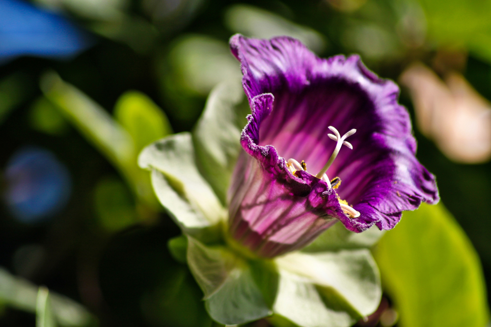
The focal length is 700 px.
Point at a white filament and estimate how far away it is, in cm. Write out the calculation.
Location: (336, 149)
Endpoints: (321, 178), (353, 128)
Size in the image = √((353 − 321)² + (178 − 128)²) = 59 px
Actual size ≈ 1.5 cm
Depth = focal length × actual size ÷ size in the image = 700 × 1.5 ÷ 59 = 17.8 cm
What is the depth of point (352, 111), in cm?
18.7
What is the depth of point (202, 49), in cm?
24.8
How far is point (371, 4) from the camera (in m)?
0.287
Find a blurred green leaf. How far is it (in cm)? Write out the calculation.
Location: (100, 134)
Endpoints: (48, 73), (155, 205)
Size in the image = √((155 − 48)² + (205 − 73)²) = 170 px
Actual size ≈ 5.4 cm
Depth = focal length × actual size ÷ size in the image = 700 × 5.4 ÷ 170 = 22.2 cm
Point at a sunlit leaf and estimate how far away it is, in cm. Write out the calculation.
Location: (221, 135)
Endpoints: (222, 202), (229, 83)
Size in the image = √((229 − 222)² + (202 − 83)²) = 119 px
Actual size ≈ 3.2 cm
Depth = focal length × actual size ÷ size in the image = 700 × 3.2 ÷ 119 = 18.8 cm
